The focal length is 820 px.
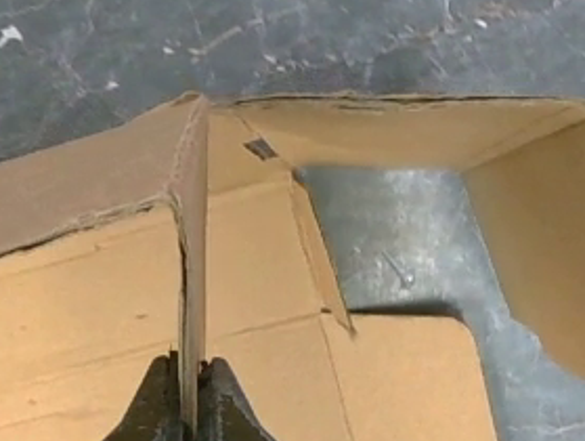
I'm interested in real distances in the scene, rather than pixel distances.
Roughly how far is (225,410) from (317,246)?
21.9 cm

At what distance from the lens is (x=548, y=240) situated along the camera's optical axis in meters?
0.273

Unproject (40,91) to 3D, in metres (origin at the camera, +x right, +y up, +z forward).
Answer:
(-0.103, 0.052, 0.330)

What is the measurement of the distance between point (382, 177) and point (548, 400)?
0.115 metres

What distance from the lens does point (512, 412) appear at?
34.4cm

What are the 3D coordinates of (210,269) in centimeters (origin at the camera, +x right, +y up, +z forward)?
(-3.4, -2.0, 33.1)

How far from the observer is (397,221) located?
1.097 ft

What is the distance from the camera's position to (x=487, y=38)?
32.4 cm

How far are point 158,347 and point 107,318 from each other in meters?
0.025

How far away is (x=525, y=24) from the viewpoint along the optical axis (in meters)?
0.323

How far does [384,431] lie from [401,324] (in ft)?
0.149

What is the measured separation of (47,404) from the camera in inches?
13.61

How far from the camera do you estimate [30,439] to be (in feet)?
1.143

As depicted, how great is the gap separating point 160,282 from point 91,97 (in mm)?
80

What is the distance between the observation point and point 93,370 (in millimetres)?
343

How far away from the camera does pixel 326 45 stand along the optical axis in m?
0.326

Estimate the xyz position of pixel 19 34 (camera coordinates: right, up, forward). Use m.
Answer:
(-0.110, 0.075, 0.326)
